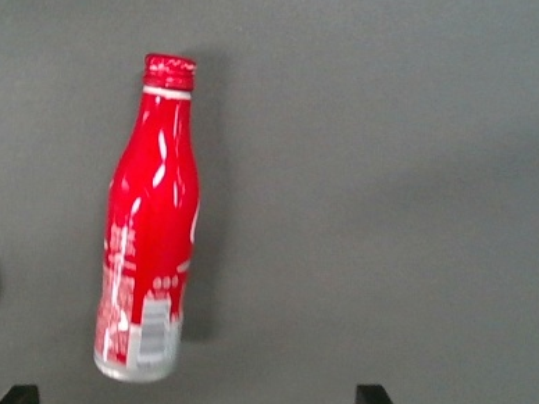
Operator: Which is more compact in actual size, the bottle or the red cap at <168, 71>? Return JSON.
Robot: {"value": "red cap"}
Operator: Picture-wise, does getting the red cap at <168, 71> to the bottle require moving it down or up? Return JSON.
Robot: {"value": "down"}
